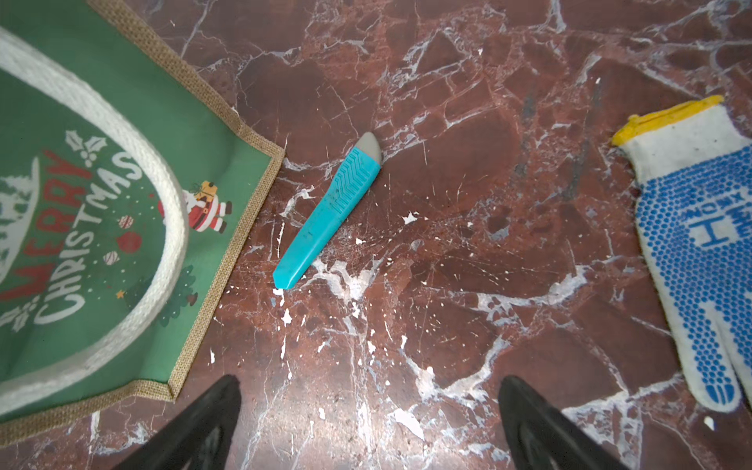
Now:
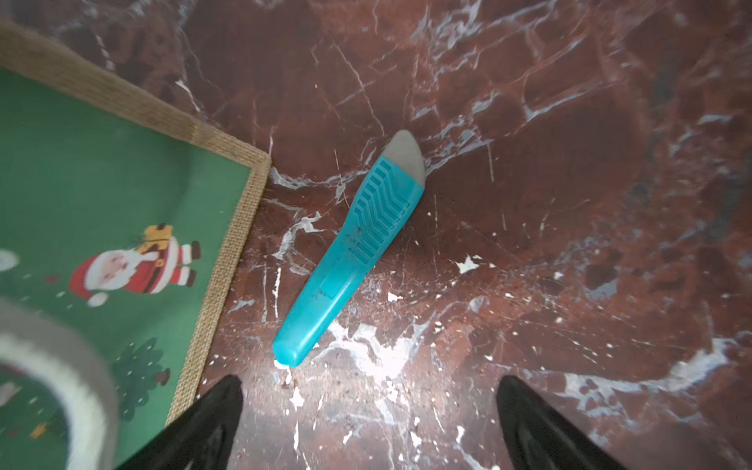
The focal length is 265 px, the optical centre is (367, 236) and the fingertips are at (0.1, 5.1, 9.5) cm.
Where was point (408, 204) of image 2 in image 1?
[369, 175]
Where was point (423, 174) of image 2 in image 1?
[380, 159]
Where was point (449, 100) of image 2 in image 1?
[399, 116]
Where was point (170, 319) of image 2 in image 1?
[205, 254]
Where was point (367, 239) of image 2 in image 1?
[341, 197]
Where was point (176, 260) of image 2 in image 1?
[215, 212]
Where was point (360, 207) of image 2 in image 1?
[338, 177]
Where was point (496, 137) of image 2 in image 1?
[428, 138]
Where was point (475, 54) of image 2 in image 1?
[415, 90]
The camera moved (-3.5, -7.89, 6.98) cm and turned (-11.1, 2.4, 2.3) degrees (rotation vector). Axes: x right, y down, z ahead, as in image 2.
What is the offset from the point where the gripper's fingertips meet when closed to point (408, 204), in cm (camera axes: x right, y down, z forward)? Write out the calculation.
In image 1: (369, 175)
Lens distortion: small
Without the rotation = (369, 175) rotated by (11.1, -2.4, -2.3) degrees = (354, 118)
Disparity in y = 118 - 204 = -86 px
Pixels from centre = 118 - 236 = -118 px
Depth = (focal length · move down - pixels from centre · move ahead) / disparity = (265 · (-7.89) - (-118) · 6.98) / (-86) = (-2090.85 - (-823.64)) / (-86) = -1267.21 / (-86) = 14.7 cm
Right of the camera ≈ 2.3 cm
Down from the camera ≈ -1.6 cm
From the fingertips = (right, down, depth) - fingertips = (2.3, -1.6, 14.7) - (0.1, 5.1, 9.5) = (2.2, -6.7, 5.2) cm
Between the fingers? no
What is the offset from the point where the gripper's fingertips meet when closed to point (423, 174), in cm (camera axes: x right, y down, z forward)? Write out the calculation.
In image 1: (380, 159)
Lens distortion: small
Without the rotation = (380, 159) rotated by (11.1, -2.4, -2.3) degrees = (365, 99)
Disparity in y = 99 - 174 = -75 px
Pixels from centre = 99 - 236 = -137 px
Depth = (focal length · move down - pixels from centre · move ahead) / disparity = (265 · (-7.89) - (-137) · 6.98) / (-75) = (-2090.85 - (-956.26)) / (-75) = -1134.59 / (-75) = 15.1 cm
Right of the camera ≈ 3.2 cm
Down from the camera ≈ -3.3 cm
From the fingertips = (right, down, depth) - fingertips = (3.2, -3.3, 15.1) - (0.1, 5.1, 9.5) = (3.1, -8.4, 5.6) cm
Between the fingers? no
